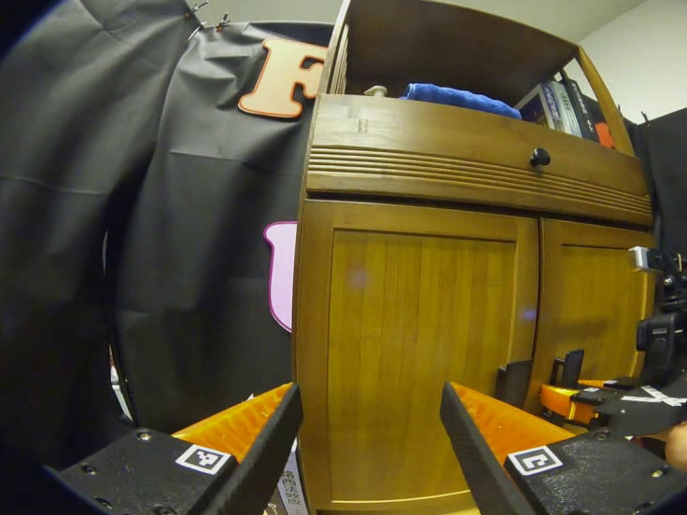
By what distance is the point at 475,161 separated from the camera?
29.8 cm

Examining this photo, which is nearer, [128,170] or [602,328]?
[602,328]

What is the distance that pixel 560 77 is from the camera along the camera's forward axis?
1.504 feet

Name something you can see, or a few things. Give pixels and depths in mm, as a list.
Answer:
- black knob [539,156]: 277 mm
- wooden shoe cabinet [423,331]: 287 mm
- blue cloth [460,97]: 324 mm

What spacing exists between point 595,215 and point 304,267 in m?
0.377

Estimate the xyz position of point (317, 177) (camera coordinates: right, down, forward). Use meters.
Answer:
(-0.027, -0.091, 0.292)

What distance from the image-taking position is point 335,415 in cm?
28.0

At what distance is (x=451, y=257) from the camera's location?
0.956ft

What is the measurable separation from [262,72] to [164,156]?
1.220 ft

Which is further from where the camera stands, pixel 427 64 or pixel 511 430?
pixel 427 64

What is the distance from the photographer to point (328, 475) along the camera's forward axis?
10.80 inches

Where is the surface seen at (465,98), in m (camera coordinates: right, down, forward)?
(0.159, -0.245, 0.324)

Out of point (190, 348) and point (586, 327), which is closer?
point (586, 327)

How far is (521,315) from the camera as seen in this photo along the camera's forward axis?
0.936 feet

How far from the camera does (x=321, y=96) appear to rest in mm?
310

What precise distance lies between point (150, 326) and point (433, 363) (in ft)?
1.697

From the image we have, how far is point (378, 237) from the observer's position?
0.956ft

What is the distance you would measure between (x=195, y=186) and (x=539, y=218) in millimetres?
612
